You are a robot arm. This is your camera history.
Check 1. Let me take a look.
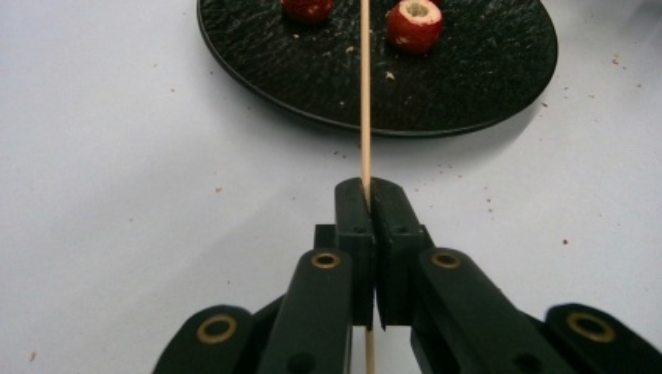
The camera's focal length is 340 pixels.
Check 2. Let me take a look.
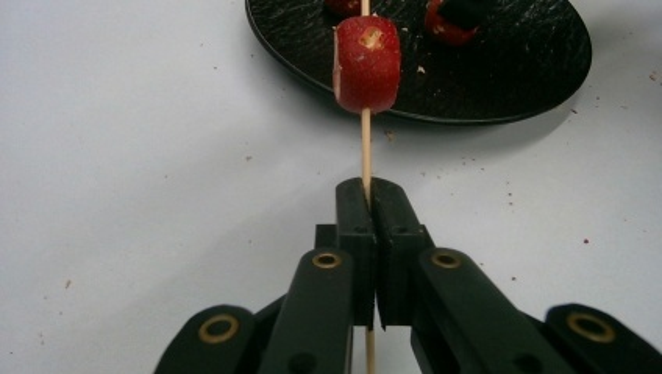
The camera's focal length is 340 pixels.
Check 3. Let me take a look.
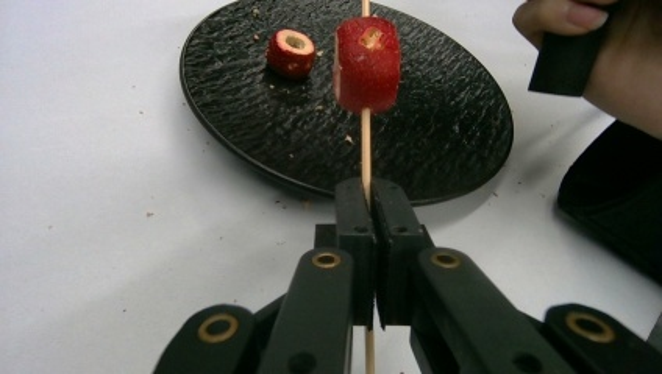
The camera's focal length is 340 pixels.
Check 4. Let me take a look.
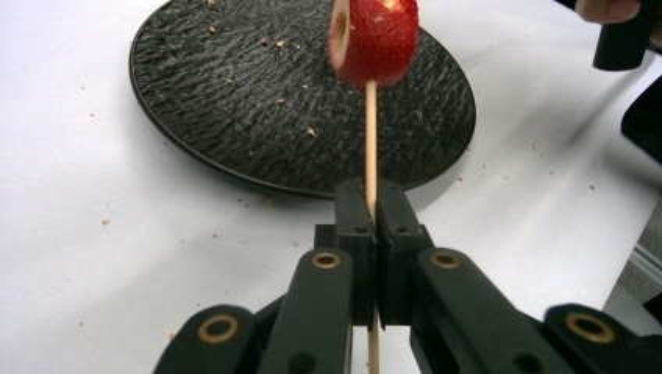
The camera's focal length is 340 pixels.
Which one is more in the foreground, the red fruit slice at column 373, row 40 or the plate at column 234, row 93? The red fruit slice is the nearer one.
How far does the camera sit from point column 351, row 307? Maybe 6.3 centimetres.
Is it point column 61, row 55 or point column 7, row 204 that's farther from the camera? Point column 61, row 55 is the more distant one.
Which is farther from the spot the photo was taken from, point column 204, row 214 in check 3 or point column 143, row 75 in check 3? Probably point column 143, row 75 in check 3.
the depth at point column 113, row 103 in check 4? 18.7 centimetres.
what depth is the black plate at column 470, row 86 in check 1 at It's 18.0 centimetres away.
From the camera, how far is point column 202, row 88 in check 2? 18.5 centimetres, roughly.
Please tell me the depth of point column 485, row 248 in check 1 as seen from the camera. I'd estimate 14.8 centimetres.
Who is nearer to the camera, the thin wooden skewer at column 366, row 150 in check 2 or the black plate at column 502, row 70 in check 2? The nearer one is the thin wooden skewer.
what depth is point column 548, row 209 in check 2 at Approximately 15.8 centimetres.
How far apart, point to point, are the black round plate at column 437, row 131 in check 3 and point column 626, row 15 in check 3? That's roughly 9.8 centimetres.
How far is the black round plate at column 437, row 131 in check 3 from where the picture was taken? Its depth is about 21.1 centimetres.
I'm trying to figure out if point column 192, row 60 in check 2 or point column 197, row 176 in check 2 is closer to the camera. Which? It looks like point column 197, row 176 in check 2 is nearer.
